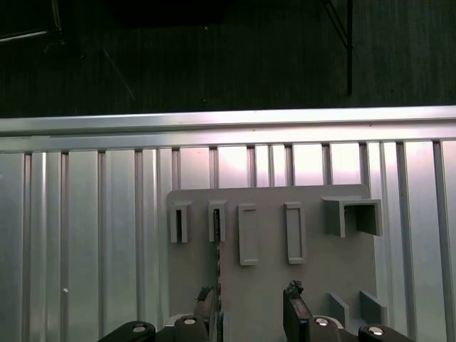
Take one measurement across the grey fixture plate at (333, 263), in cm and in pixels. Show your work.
Actual size ≈ 20.7 cm
Opposite edges: (170, 268), (373, 261)
Size in the image = √((373 - 170)² + (268 - 261)²) = 203 px
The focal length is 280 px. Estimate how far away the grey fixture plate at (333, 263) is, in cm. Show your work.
Depth = focal length · actual size / size in the image = 280 · 20.7 / 203 = 28.6 cm
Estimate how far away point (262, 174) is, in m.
0.297
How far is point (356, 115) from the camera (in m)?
0.299
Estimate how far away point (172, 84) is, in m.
1.065
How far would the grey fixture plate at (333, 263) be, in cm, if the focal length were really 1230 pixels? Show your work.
Depth = focal length · actual size / size in the image = 1230 · 20.7 / 203 = 125.4 cm
